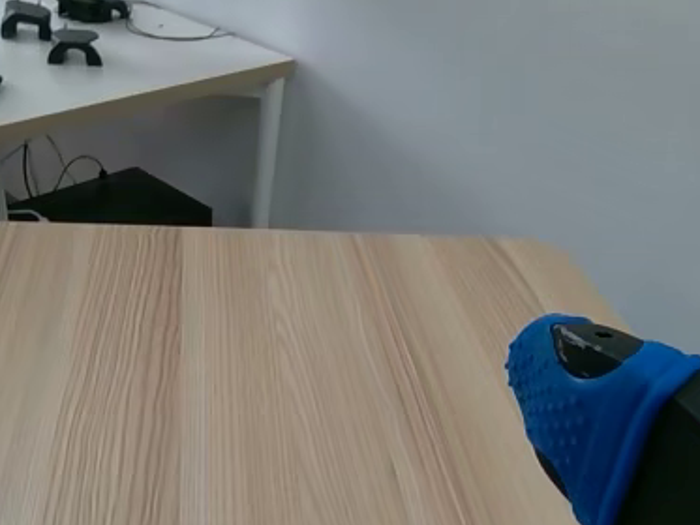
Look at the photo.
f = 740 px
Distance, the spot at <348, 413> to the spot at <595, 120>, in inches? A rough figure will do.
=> 23in
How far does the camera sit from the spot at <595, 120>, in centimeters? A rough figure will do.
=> 93cm
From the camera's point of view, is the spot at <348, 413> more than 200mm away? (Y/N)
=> Y
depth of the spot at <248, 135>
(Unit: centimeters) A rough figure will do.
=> 128cm
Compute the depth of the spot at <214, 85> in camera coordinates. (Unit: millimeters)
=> 1096mm
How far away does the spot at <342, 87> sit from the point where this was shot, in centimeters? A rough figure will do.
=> 117cm
